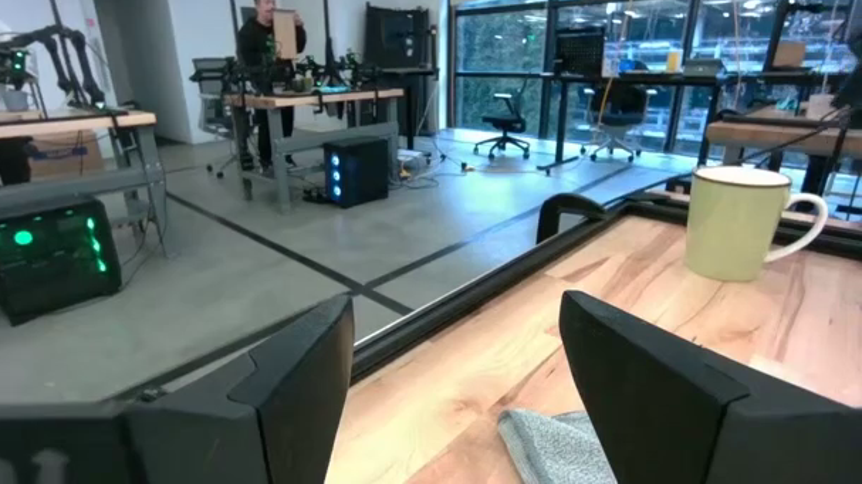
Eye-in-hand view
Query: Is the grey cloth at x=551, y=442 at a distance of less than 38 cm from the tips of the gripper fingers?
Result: yep
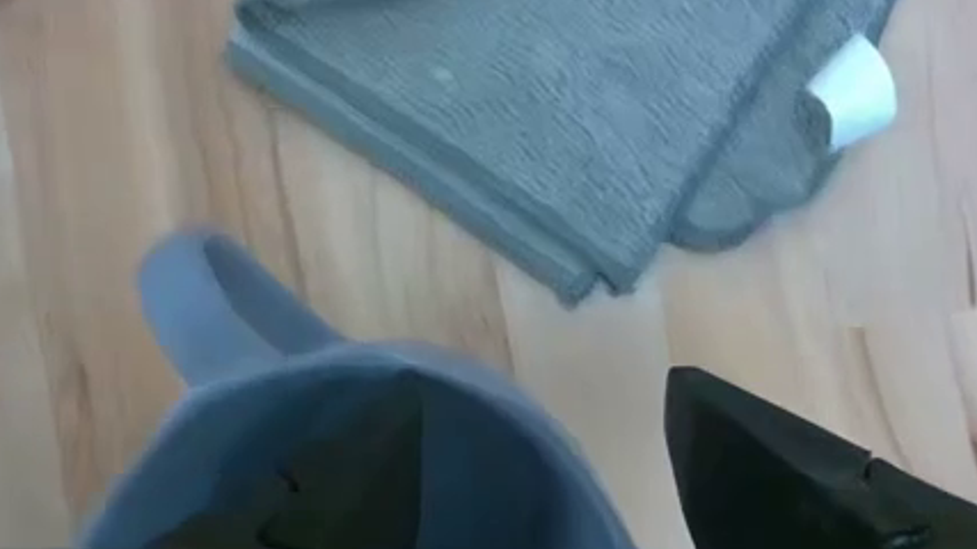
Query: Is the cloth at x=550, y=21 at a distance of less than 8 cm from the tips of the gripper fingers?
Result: nope
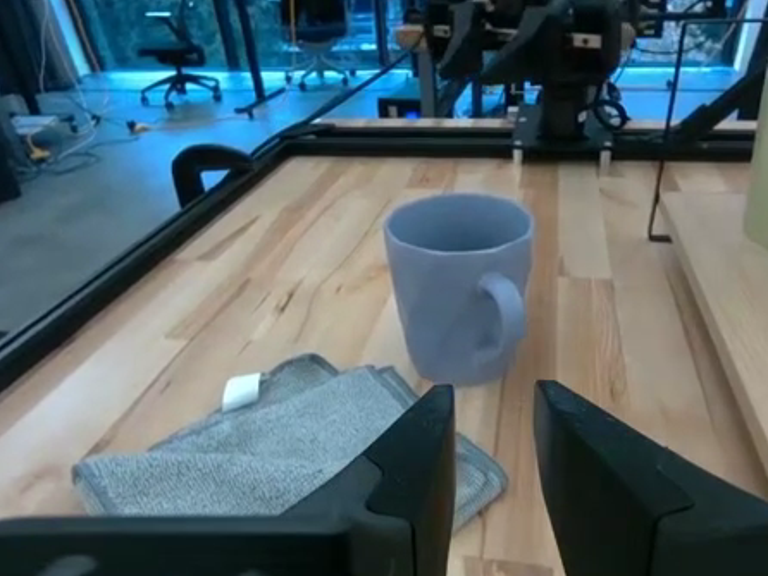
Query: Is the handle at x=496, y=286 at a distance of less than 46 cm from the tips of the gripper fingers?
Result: yep
